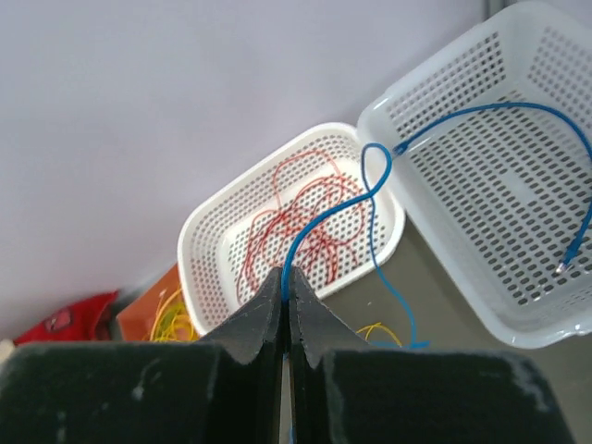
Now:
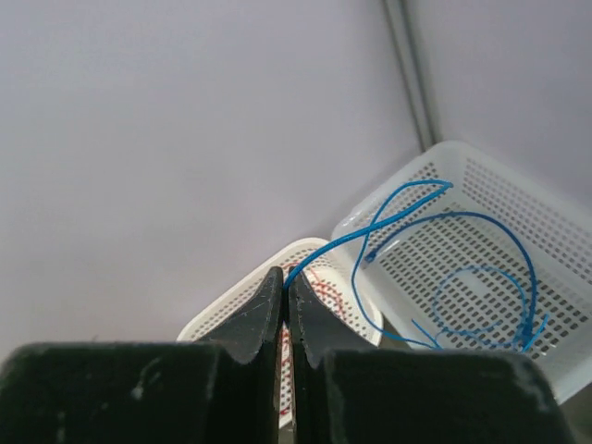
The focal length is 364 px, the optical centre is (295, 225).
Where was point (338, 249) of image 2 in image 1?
[363, 138]
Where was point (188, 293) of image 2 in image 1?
[195, 176]
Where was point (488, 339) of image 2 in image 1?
[523, 252]
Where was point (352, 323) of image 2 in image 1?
[371, 221]
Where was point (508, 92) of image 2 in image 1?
out of view
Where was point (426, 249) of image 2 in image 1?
[469, 145]
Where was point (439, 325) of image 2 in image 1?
[469, 231]
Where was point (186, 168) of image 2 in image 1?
[184, 16]
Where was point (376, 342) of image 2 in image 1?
[393, 245]
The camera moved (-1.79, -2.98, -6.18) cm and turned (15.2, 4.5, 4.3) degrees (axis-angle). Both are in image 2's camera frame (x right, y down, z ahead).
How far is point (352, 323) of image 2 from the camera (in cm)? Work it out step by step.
Match in image 1: (371, 221)
Lens distortion: small
Corrected for the turn = (371, 221) rotated by (-15.2, -4.5, -4.3) degrees = (346, 314)
Parallax in y = 314 - 323 = -9 px, too small to triangulate
Estimated depth: about 60.2 cm
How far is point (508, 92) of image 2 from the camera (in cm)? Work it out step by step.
Match in image 1: out of view, so can't triangulate
Estimated depth: about 40.7 cm
